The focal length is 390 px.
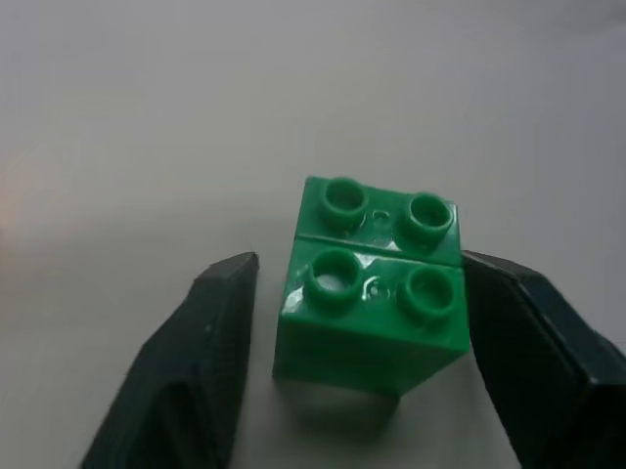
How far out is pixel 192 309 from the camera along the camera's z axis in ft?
0.224

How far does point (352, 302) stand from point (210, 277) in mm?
29

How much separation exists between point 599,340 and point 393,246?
3.8 centimetres

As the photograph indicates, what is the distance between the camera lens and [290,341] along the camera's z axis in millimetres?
79

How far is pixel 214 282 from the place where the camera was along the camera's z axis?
75mm

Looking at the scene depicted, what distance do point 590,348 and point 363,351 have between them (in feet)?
0.128

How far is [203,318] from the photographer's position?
0.066 m

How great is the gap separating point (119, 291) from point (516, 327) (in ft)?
0.298

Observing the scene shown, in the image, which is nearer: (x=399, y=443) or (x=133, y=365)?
(x=133, y=365)

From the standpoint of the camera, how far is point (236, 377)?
7.3cm

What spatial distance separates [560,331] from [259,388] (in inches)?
2.45

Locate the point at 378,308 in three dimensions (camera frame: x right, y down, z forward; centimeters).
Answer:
(1.3, 1.4, 7.4)

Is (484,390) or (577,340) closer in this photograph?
(577,340)

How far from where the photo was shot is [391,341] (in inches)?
2.90

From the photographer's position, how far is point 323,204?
0.080 meters

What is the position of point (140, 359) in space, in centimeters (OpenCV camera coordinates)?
(-2.8, 2.0, 6.1)

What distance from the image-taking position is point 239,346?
0.251ft

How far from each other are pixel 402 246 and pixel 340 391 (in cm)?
3.8

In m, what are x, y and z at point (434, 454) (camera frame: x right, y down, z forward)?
(0.026, 0.047, 0.082)

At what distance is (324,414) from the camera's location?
87 millimetres
